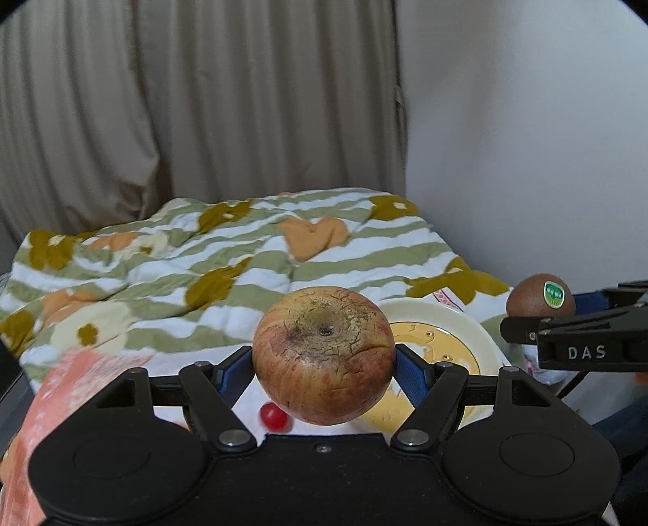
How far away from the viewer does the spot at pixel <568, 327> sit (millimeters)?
116 mm.
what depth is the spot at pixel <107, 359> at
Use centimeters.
37.4 cm.
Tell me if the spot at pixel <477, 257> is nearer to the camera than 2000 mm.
Yep.
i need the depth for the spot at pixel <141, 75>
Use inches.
34.0 in.
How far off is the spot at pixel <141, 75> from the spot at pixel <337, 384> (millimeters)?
1400 mm.
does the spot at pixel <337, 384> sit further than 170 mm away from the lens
Nope.
